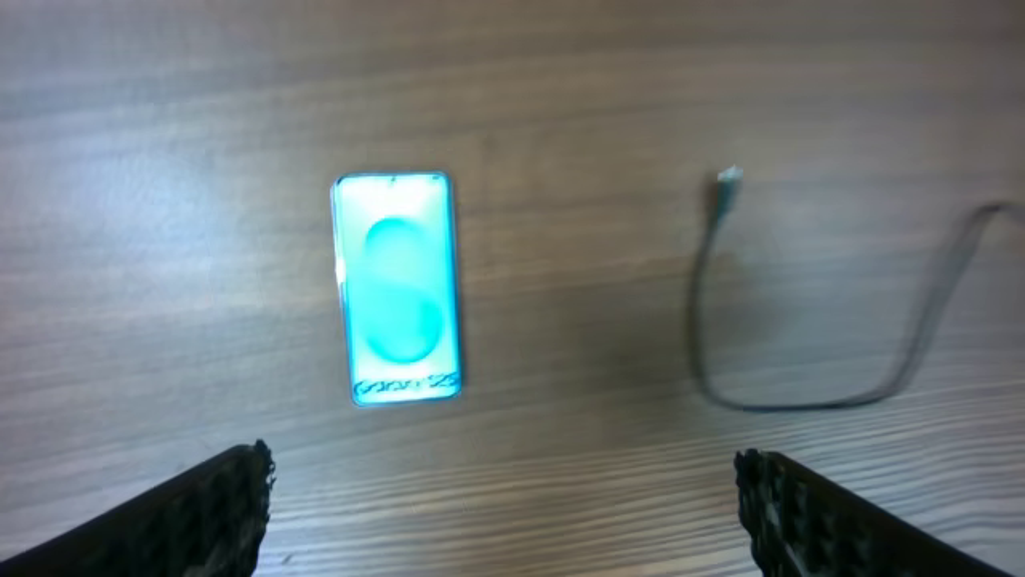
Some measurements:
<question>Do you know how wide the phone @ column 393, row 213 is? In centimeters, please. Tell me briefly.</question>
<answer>Edge to edge, the phone @ column 393, row 213 spans 7.3 cm.</answer>
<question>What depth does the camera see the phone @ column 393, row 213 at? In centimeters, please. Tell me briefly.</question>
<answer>From the lens, the phone @ column 393, row 213 is about 32.2 cm away.</answer>
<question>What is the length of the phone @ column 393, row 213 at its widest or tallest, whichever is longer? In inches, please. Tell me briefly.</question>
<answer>At its longest, the phone @ column 393, row 213 measures roughly 5.7 in.</answer>
